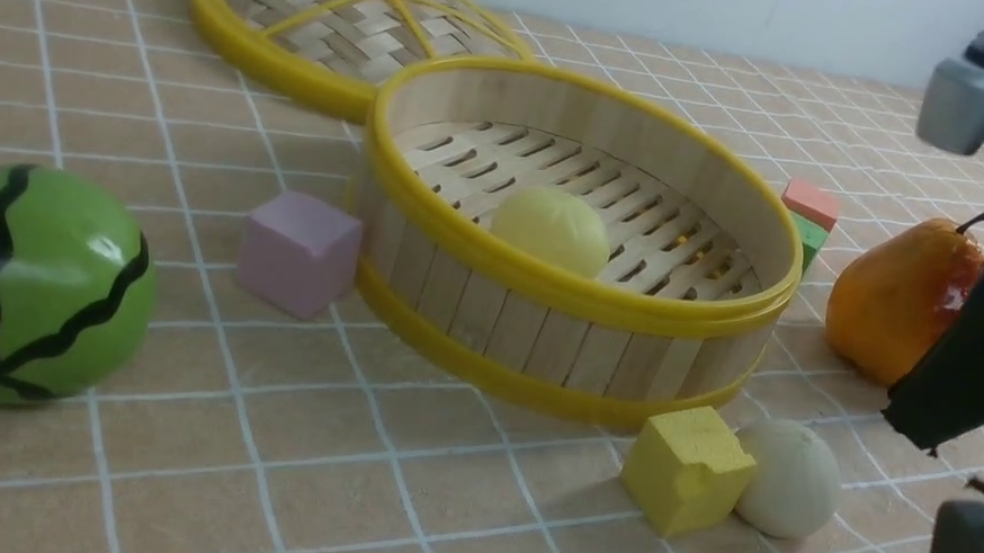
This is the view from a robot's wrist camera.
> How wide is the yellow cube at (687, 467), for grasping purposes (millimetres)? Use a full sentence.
A gripper closing on the yellow cube at (687, 467) needs an opening of about 49 millimetres.
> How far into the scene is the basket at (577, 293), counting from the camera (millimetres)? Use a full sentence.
Along the camera's viewing axis, the basket at (577, 293) is 401 millimetres out.
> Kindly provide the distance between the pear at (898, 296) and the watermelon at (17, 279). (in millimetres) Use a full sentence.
The 3D distance between the pear at (898, 296) and the watermelon at (17, 279) comes to 394 millimetres.
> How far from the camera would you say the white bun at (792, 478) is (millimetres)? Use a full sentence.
The white bun at (792, 478) appears at a camera distance of 400 millimetres.
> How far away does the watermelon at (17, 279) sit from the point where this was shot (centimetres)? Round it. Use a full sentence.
In camera coordinates, the watermelon at (17, 279) has a depth of 30 centimetres.
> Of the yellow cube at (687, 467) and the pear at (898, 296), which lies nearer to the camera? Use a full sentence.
Between the yellow cube at (687, 467) and the pear at (898, 296), the one more in the foreground is the yellow cube.
